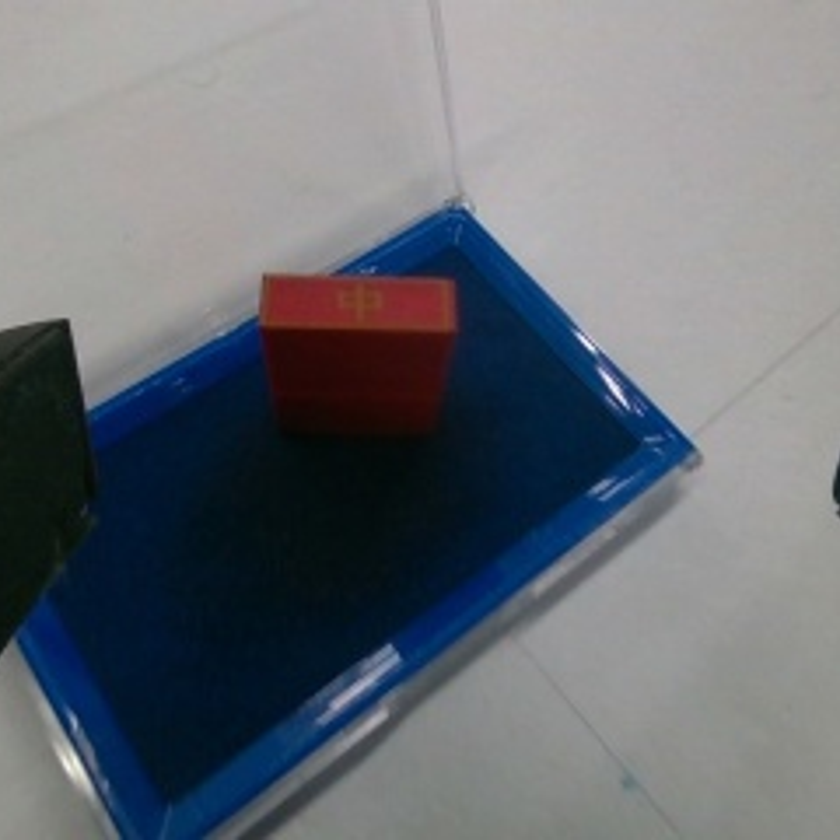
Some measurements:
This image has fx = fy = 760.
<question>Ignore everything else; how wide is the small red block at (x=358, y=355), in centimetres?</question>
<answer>3.4cm</answer>
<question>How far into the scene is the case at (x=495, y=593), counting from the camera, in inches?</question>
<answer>5.8in</answer>
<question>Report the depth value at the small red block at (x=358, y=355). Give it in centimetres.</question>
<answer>13.7cm</answer>
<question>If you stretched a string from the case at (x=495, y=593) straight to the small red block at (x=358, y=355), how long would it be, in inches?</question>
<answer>2.1in</answer>
